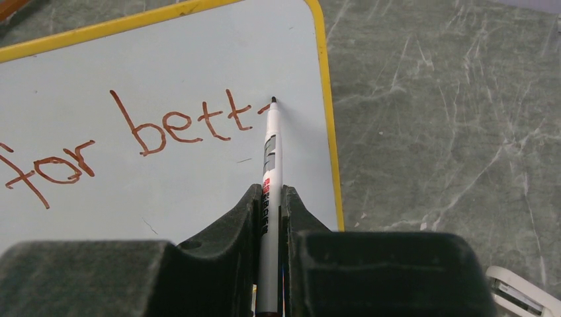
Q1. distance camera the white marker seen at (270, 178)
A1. Roughly 14.0 centimetres

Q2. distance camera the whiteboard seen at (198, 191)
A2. Roughly 21.5 centimetres

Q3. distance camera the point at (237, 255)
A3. Roughly 7.2 centimetres

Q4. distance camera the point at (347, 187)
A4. Roughly 37.3 centimetres

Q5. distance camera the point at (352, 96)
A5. Roughly 40.9 centimetres

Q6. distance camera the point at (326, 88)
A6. Roughly 19.3 centimetres

